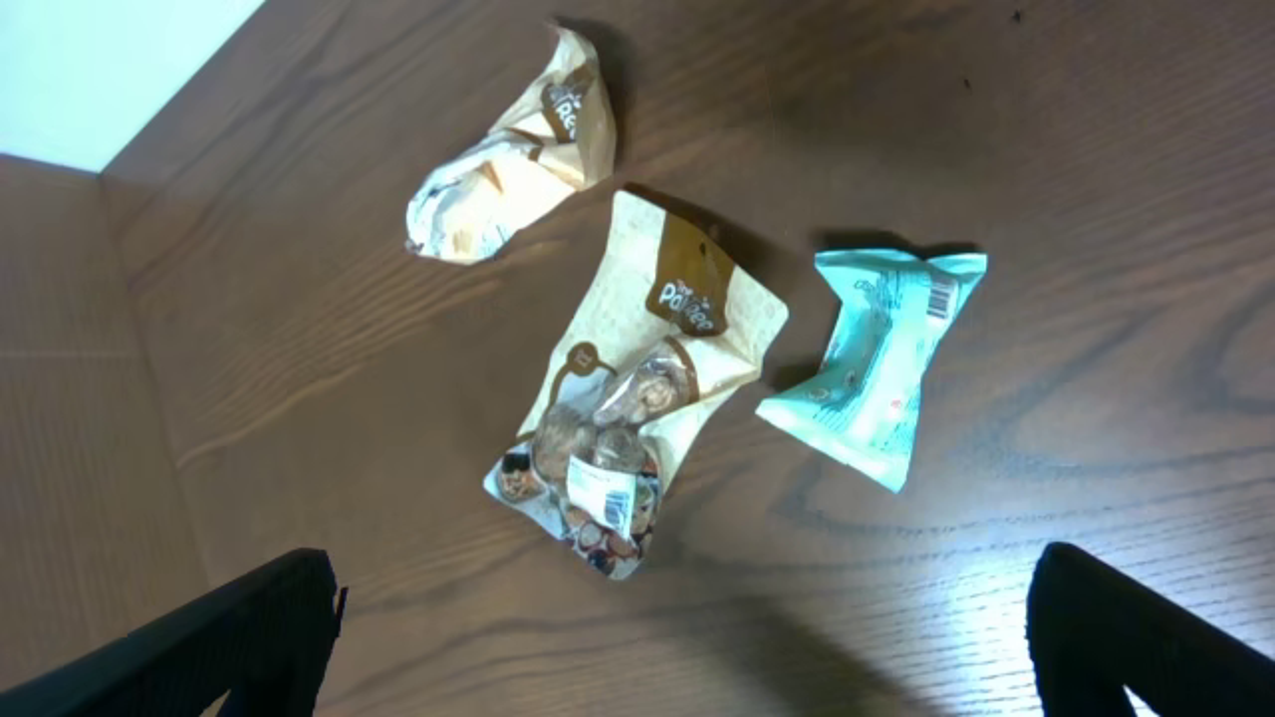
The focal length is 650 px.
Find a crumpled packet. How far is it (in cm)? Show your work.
Pixel: (507, 162)
Endpoints: (444, 262), (601, 81)
Apparent size = √((601 − 444)² + (262 − 81)²) = 240 px
True size ≈ 16.2 cm
Distance = focal length × true size / apparent size = 650 × 16.2 / 240 = 43.9 cm
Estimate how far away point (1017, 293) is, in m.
0.333
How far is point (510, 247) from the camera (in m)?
0.468
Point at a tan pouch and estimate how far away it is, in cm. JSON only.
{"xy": [638, 399], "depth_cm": 39.1}
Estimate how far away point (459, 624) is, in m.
0.500
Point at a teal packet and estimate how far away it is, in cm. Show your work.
Pixel: (875, 359)
Endpoints: (827, 455), (906, 249)
Apparent size = √((906 − 827)² + (455 − 249)²) = 221 px
True size ≈ 11.6 cm
Distance = focal length × true size / apparent size = 650 × 11.6 / 221 = 34.1 cm
